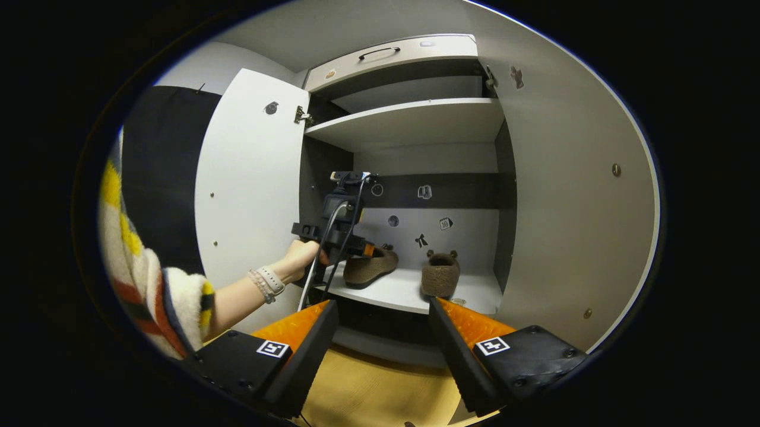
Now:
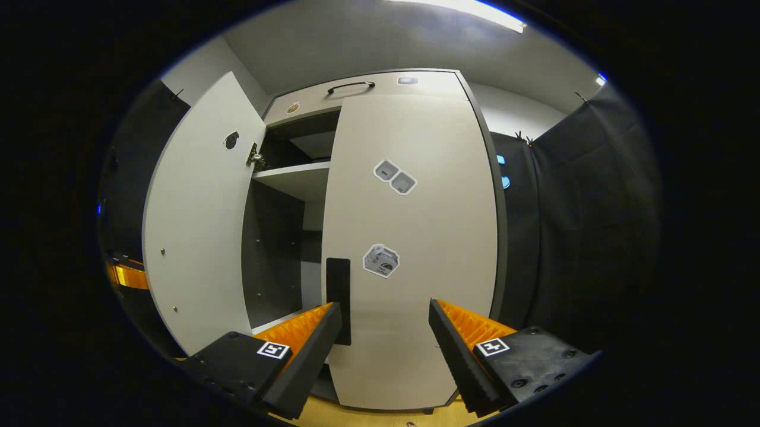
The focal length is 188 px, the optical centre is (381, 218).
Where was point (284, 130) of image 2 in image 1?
[326, 93]
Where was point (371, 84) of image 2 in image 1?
[397, 49]
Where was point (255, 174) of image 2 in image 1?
[306, 130]
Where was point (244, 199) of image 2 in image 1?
[299, 151]
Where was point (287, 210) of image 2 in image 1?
[337, 160]
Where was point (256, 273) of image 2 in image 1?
[310, 215]
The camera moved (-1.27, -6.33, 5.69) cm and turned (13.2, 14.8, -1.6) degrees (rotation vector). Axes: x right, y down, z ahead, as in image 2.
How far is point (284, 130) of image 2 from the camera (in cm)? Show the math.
In image 1: (326, 93)
Lens distortion: too large to triangulate
Depth by eye ≈ 42.2 cm
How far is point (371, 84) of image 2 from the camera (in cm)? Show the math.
In image 1: (397, 49)
Lens distortion: too large to triangulate
Depth by eye ≈ 34.2 cm
